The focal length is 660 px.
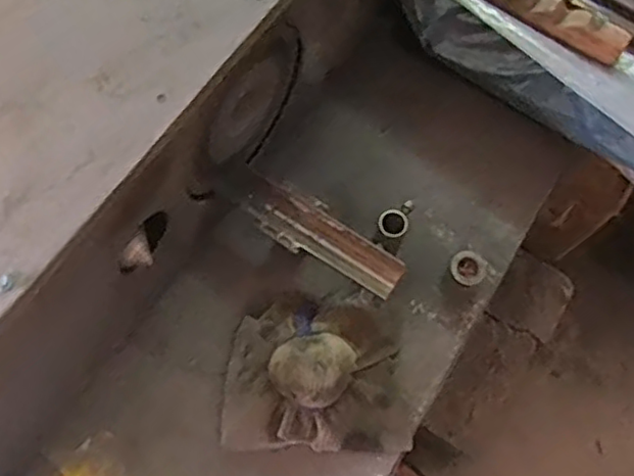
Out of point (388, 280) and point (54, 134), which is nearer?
point (54, 134)

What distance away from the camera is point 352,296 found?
614mm

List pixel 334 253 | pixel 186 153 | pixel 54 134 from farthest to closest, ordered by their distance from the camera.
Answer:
pixel 334 253
pixel 186 153
pixel 54 134

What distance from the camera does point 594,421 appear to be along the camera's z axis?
126.0 centimetres

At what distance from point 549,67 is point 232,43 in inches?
11.33

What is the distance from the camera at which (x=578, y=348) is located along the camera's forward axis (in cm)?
126.6

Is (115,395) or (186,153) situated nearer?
(186,153)

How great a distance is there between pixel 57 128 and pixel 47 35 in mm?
78

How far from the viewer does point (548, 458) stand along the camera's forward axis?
1.268m

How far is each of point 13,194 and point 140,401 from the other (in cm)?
23.8

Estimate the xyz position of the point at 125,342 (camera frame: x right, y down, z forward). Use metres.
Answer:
(-0.168, 0.090, 0.587)

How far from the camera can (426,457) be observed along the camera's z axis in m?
1.273

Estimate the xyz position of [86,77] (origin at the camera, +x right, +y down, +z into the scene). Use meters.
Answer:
(-0.158, -0.111, 0.446)

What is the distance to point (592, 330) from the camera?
4.089 feet

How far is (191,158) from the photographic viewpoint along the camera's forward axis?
0.536m

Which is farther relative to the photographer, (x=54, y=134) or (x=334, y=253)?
(x=334, y=253)

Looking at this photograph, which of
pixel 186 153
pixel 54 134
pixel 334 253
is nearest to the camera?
pixel 54 134

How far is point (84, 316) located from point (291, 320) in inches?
7.04

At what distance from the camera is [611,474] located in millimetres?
1240

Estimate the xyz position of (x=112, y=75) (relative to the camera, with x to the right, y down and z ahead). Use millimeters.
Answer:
(-140, -113, 447)

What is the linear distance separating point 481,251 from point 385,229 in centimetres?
12.2

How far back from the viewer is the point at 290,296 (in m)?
0.626

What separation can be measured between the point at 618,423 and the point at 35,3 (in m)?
1.203
